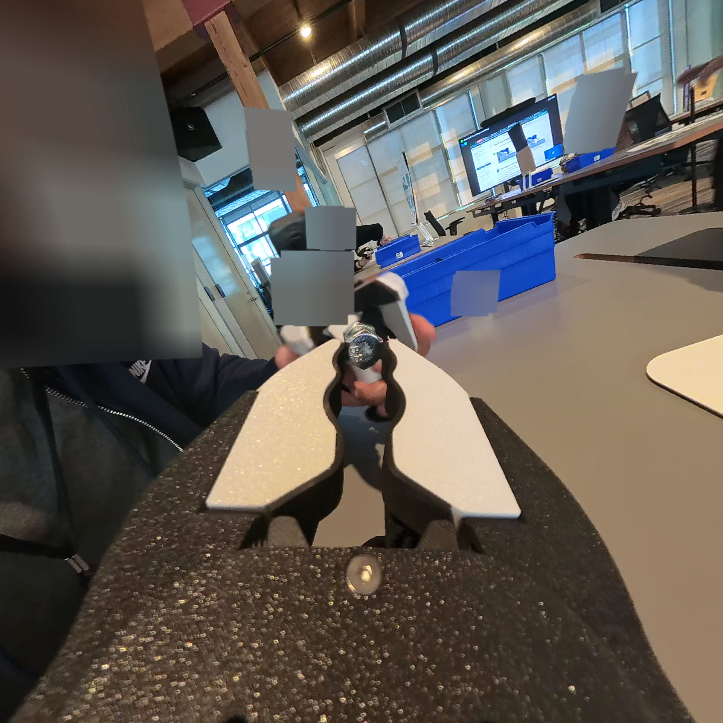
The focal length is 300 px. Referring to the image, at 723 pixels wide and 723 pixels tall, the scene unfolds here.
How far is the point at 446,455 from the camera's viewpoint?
3.01 inches

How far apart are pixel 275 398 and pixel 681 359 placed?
302 millimetres

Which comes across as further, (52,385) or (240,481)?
(52,385)

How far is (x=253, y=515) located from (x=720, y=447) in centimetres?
24.3

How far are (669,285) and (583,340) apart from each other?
13.5 cm

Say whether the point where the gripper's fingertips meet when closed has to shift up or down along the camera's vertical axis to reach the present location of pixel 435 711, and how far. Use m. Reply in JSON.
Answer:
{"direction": "down", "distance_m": 0.052}

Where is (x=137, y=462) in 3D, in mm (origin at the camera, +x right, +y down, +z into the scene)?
(-208, 94, 281)

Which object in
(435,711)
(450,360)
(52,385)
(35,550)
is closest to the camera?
(435,711)

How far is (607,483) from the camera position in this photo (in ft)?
0.57

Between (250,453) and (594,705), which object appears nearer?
(594,705)

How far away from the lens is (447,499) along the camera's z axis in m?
0.07

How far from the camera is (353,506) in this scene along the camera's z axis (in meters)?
0.24

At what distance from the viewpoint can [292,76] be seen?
14.114 ft

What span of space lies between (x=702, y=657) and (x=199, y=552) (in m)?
0.17

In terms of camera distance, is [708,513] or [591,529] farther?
[708,513]

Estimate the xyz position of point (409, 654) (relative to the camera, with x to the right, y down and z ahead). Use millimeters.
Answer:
(7, 40, 42)

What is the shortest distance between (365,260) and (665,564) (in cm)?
243.1

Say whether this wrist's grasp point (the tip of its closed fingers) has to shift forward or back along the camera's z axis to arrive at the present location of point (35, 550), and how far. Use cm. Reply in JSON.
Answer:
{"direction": "forward", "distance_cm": 4.9}

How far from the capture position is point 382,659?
4.1 centimetres

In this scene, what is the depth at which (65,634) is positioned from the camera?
200 mm

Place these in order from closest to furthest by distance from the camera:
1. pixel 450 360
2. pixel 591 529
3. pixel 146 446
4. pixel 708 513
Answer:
1. pixel 591 529
2. pixel 708 513
3. pixel 146 446
4. pixel 450 360

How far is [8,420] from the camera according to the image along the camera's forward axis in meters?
0.21

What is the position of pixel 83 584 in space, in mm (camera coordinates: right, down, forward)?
(-198, 159, 216)

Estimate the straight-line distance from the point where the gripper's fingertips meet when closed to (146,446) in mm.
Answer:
281

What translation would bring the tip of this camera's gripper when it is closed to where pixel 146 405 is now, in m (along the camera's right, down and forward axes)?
(-0.219, 0.053, 0.163)

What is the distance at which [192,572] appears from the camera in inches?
2.08

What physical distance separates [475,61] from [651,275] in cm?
671.8
